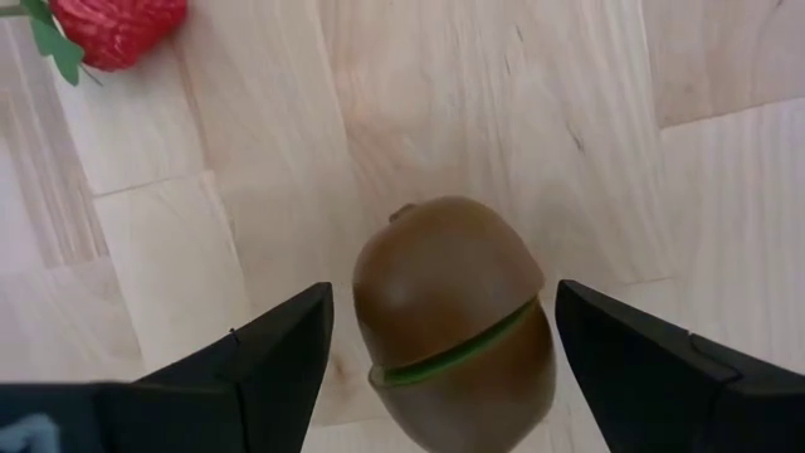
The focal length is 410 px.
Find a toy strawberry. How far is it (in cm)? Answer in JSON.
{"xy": [116, 29], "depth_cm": 10.9}
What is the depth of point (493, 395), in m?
0.092
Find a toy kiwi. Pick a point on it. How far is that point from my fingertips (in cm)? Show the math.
Where the fingertips would meet: at (443, 298), depth ≈ 10.9 cm
Toy kiwi: at (448, 278), depth ≈ 9.3 cm
Forward = object depth - fingertip depth = 9.3 - 10.9 = -1.6 cm
Right of the fingertips ≈ 0.0 cm
Down from the fingertips ≈ -0.7 cm
Straight-line distance = √(forward² + right² + down²) = √((-1.6)² + 0.0² + (-0.7)²) = 1.7 cm
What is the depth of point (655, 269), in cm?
12.8
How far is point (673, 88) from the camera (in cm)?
12.0
